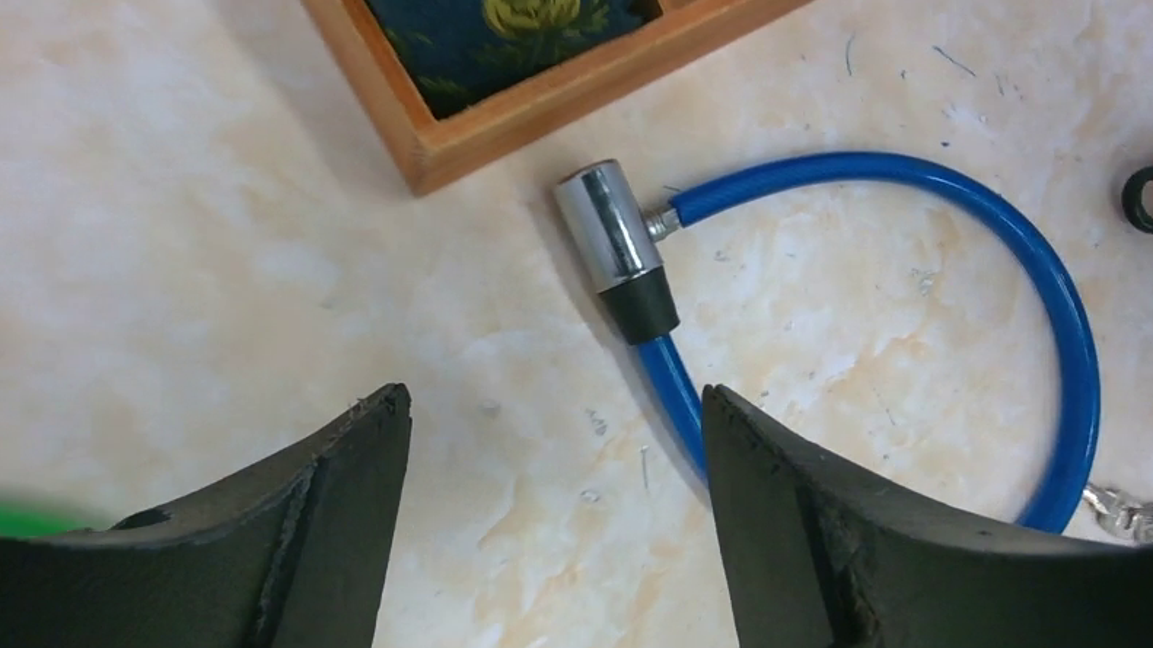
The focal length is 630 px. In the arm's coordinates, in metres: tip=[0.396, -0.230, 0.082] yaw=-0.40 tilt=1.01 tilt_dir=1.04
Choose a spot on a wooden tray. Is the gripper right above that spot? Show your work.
Wooden tray: at (706, 6)
Going straight down, the gripper lands at: (514, 401)
Gap right in the image: about 0.050 m
Gap up in the image: about 0.119 m
Image right, in the arm's axes = (cos(yaw), sin(yaw)) = (cos(-0.40), sin(-0.40)) = (0.921, -0.389)
Image up, in the arm's axes = (-sin(yaw), cos(yaw)) = (0.389, 0.921)
Move = gap right * image right + gap up * image up = 0.050 * (0.921, -0.389) + 0.119 * (0.389, 0.921) = (0.092, 0.090) m
Goal = tip + move = (0.396, -0.230) + (0.092, 0.090) = (0.488, -0.140) m
Distance to move = sqrt(0.092^2 + 0.090^2) = 0.129 m
Lined up (within 0.02 m)? 0.129 >= 0.02, so no
